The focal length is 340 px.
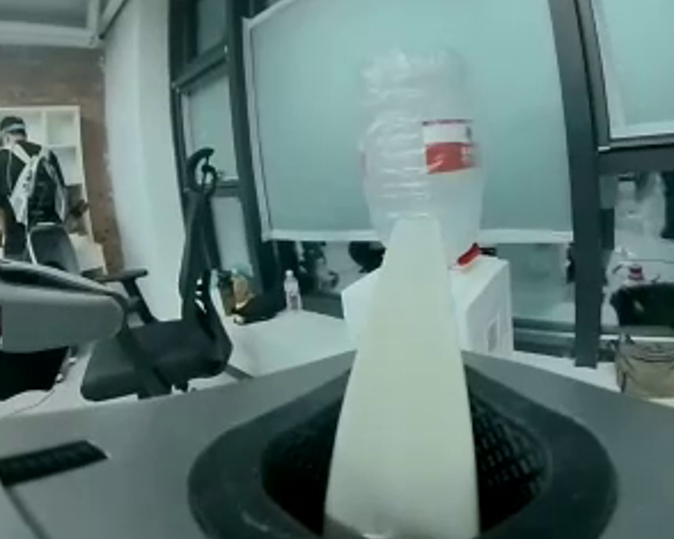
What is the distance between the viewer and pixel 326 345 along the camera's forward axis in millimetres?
1579

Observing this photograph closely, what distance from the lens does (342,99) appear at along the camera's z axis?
4.495 feet

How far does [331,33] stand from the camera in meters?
1.299

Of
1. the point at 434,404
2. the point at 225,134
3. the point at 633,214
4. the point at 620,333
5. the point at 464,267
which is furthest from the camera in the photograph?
the point at 225,134

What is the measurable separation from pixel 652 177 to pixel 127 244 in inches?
144.50

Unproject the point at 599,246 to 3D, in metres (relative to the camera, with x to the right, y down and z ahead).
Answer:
(0.751, -0.029, 0.826)

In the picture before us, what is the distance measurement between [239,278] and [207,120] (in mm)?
1074

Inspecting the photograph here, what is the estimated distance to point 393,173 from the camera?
0.627m

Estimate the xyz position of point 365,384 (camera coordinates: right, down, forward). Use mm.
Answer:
(6, 27, 82)

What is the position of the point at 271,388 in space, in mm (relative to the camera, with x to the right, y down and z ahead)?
(-15, 27, 81)

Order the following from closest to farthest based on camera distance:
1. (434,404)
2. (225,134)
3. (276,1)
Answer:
(434,404)
(276,1)
(225,134)

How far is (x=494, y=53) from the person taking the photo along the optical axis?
889mm

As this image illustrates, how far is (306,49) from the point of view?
56.24 inches

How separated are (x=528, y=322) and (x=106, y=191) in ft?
11.523

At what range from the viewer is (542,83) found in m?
0.825

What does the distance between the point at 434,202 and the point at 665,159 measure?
0.712m

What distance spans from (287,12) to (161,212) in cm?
170.7

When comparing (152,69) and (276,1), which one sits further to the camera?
(152,69)

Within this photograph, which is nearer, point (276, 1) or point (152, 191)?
point (276, 1)

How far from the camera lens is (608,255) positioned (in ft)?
3.085

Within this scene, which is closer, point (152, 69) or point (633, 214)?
point (633, 214)

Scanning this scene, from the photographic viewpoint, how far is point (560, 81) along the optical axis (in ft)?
2.426

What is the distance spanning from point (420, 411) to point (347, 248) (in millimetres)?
1615
